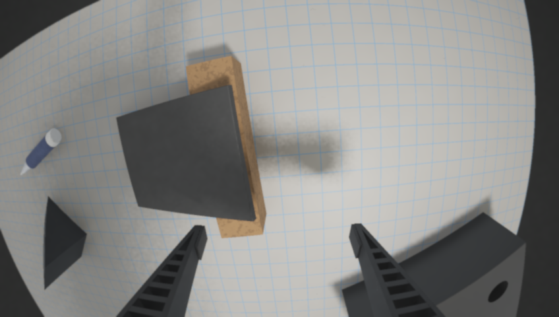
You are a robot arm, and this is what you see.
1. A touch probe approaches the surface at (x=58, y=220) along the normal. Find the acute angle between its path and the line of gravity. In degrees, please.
90 degrees
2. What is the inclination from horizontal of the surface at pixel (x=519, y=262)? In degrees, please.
0 degrees
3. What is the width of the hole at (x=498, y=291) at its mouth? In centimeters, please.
2.8 centimeters
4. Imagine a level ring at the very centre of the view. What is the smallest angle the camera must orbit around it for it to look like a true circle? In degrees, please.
13 degrees
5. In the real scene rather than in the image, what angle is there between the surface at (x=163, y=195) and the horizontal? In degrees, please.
23 degrees
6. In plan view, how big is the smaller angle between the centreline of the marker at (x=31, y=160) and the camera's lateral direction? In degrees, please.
26 degrees
